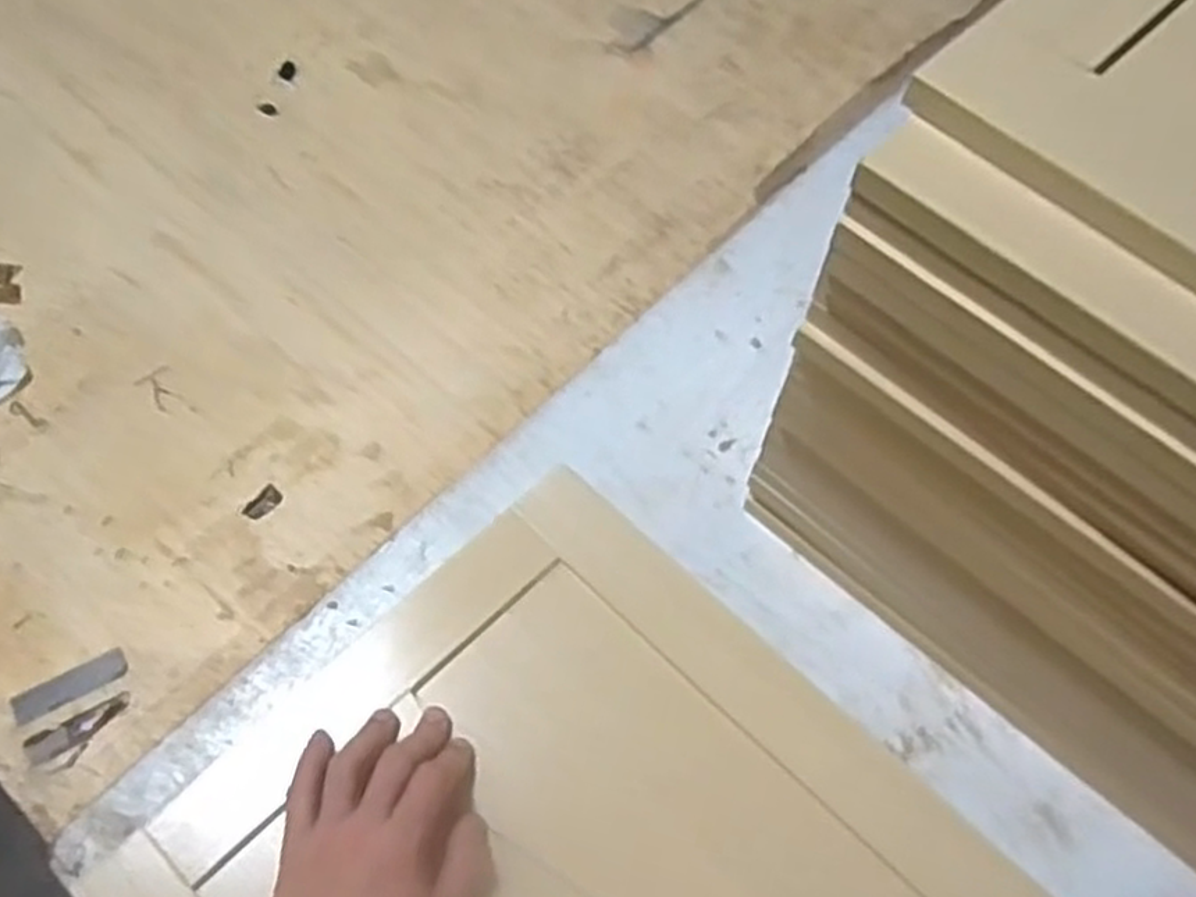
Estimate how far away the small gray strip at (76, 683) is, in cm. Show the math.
Endpoints: (12, 715), (125, 659)
Physical size ≈ 8.4 cm
Apparent size = sqrt((125 - 12)^2 + (715 - 659)^2) = 126 px
Focal length ≈ 1010 px
Depth = focal length * physical size / apparent size = 1010 * 8.4 / 126 = 67.3 cm
